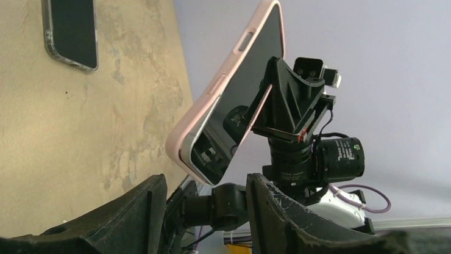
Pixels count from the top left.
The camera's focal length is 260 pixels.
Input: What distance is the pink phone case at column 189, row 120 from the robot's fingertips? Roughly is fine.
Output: 4cm
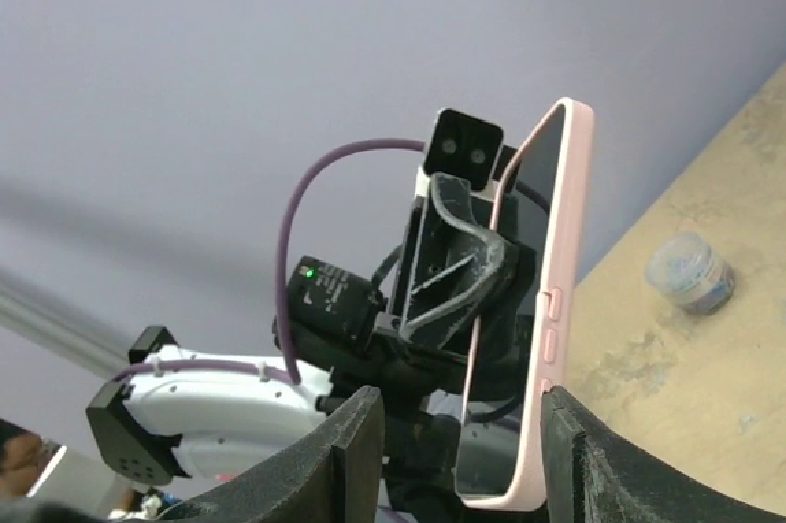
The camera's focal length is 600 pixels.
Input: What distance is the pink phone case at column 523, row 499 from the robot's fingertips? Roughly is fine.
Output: 6cm
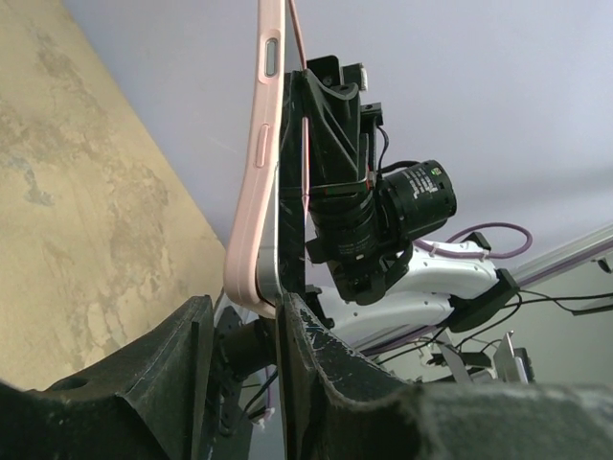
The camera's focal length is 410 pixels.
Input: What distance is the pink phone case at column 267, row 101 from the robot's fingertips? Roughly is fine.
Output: 8cm
